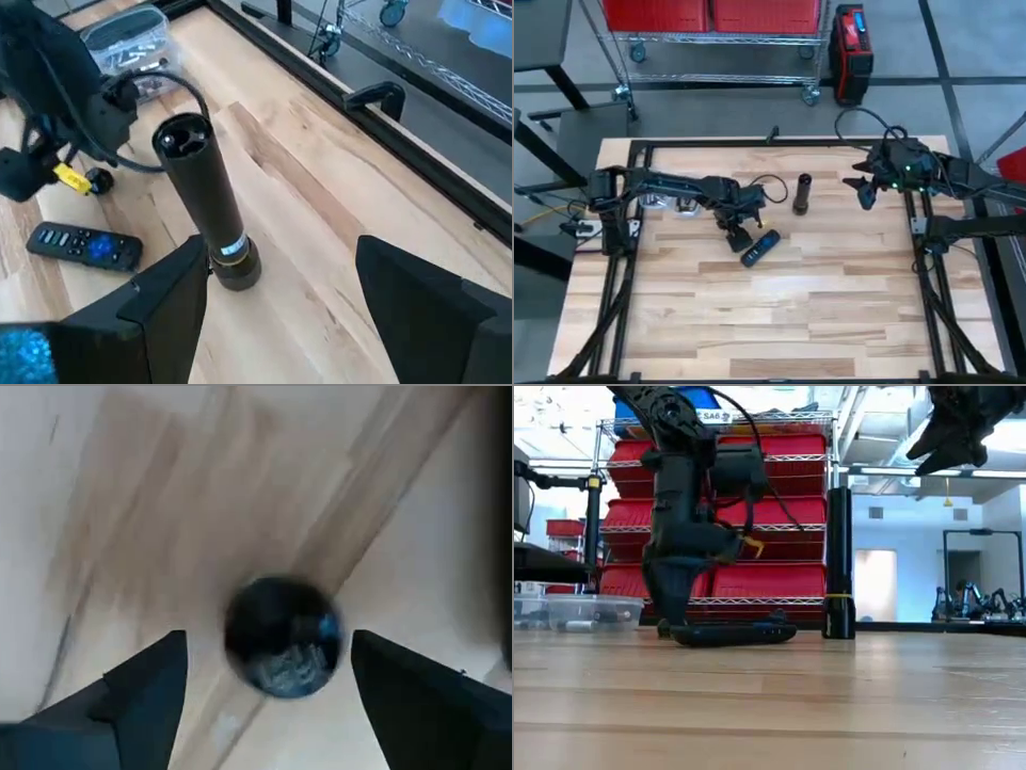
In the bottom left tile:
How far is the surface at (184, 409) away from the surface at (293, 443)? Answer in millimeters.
About 30 mm.
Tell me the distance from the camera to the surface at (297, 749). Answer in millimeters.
About 134 mm.
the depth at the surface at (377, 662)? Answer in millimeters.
About 91 mm.
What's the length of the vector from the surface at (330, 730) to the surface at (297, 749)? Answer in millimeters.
About 14 mm.
